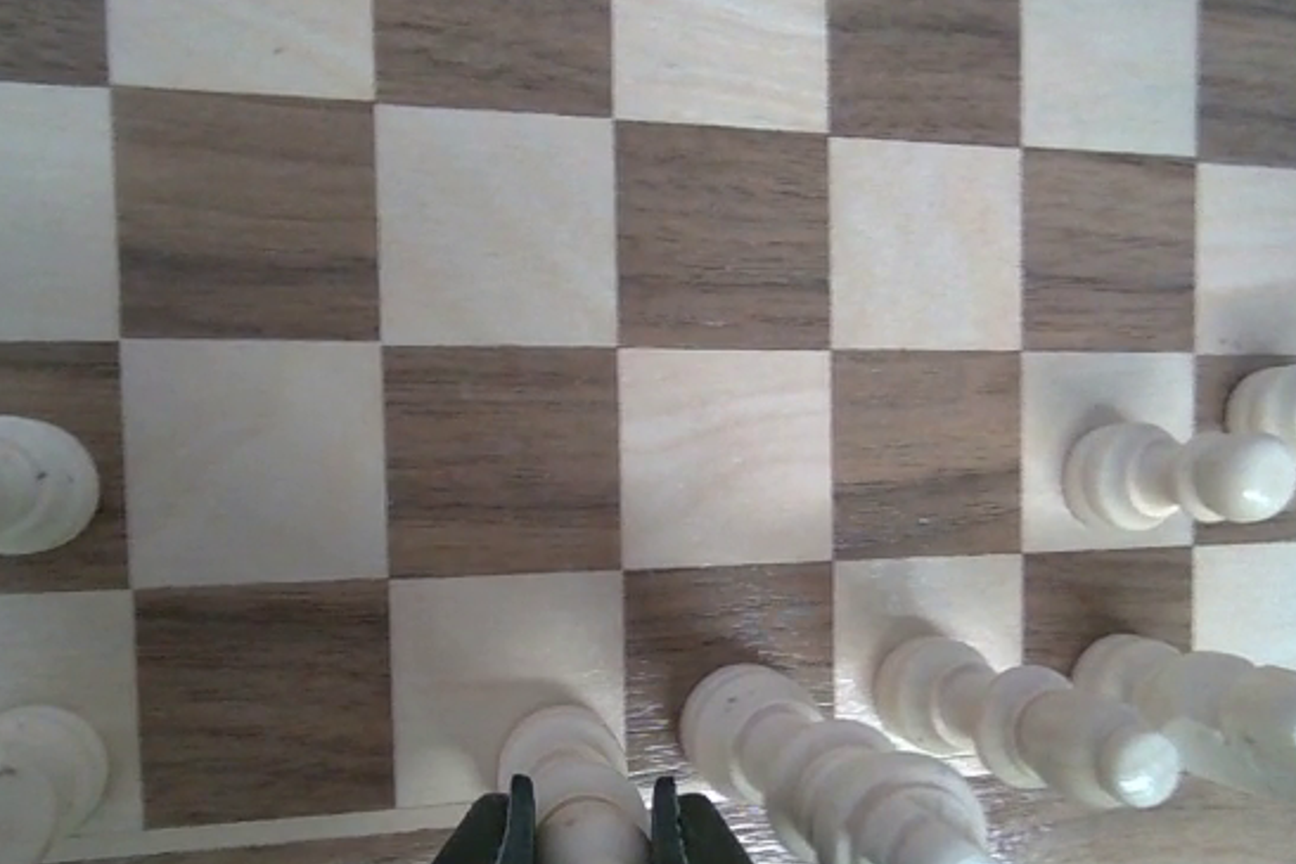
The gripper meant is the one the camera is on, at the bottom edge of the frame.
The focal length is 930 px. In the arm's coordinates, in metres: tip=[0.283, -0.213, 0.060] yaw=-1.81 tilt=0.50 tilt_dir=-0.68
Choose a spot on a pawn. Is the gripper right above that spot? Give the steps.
Pawn: pixel (5, 486)
Going straight down, the gripper lands at: (597, 842)
Error right in the picture ≈ -0.058 m
Error up in the picture ≈ 0.036 m
Picture right, in the arm's axes = (cos(yaw), sin(yaw)) = (cos(-1.81), sin(-1.81)) = (-0.237, -0.972)
Picture up, in the arm's axes = (-sin(yaw), cos(yaw)) = (0.972, -0.237)
Move = error right * picture right + error up * picture up = -0.058 * (-0.237, -0.972) + 0.036 * (0.972, -0.237) = (0.049, 0.048) m
Goal = tip + move = (0.283, -0.213) + (0.049, 0.048) = (0.332, -0.165) m
Length of the move = sqrt(0.049^2 + 0.048^2) = 0.069 m
Lined up (within 0.02 m)? 0.069 >= 0.02, so no
